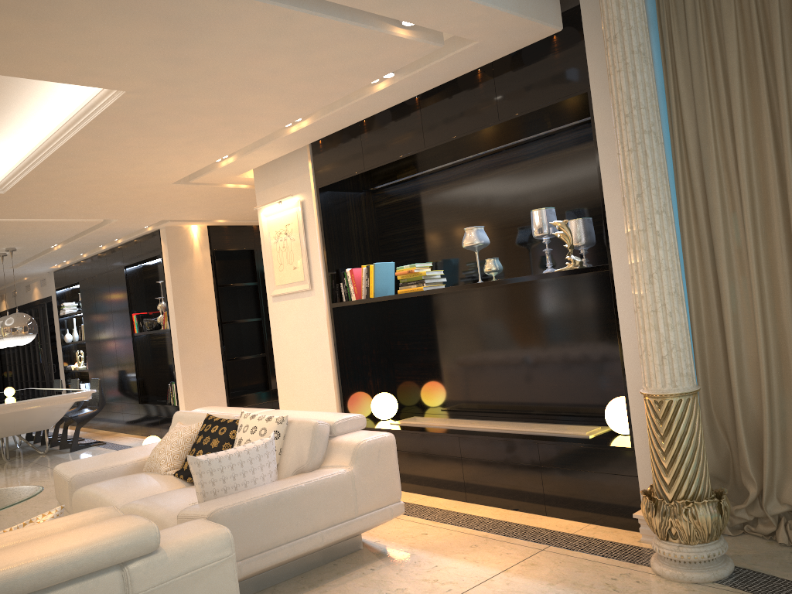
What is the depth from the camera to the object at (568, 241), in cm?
390.4
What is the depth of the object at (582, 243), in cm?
410.2
